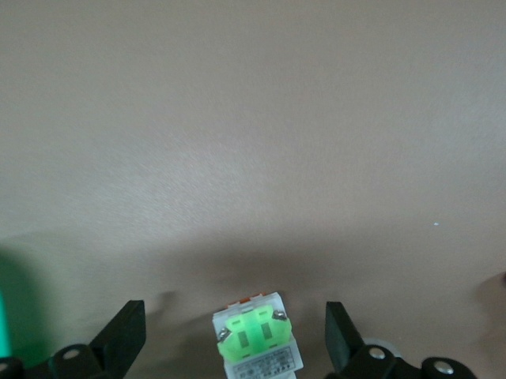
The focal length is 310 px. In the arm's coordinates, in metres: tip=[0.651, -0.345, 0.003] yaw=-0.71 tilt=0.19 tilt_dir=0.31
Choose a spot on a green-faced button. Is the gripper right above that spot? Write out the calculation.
Green-faced button: pixel (258, 343)
Going straight down, the gripper lands at: (236, 308)
Gap right in the picture ≈ 0.011 m
Gap up in the picture ≈ -0.016 m
Picture right, in the arm's axes = (cos(yaw), sin(yaw)) = (cos(-0.71), sin(-0.71)) = (0.758, -0.652)
Picture up, in the arm's axes = (-sin(yaw), cos(yaw)) = (0.652, 0.758)
Move = gap right × picture right + gap up × picture up = 0.011 × (0.758, -0.652) + (-0.016) × (0.652, 0.758) = (-0.002, -0.019) m
Goal = tip + move = (0.651, -0.345) + (-0.002, -0.019) = (0.649, -0.364) m
Length of the move = √((-0.002)² + (-0.019)²) = 0.019 m
Lined up (within 0.02 m)? 0.019 < 0.02, so yes
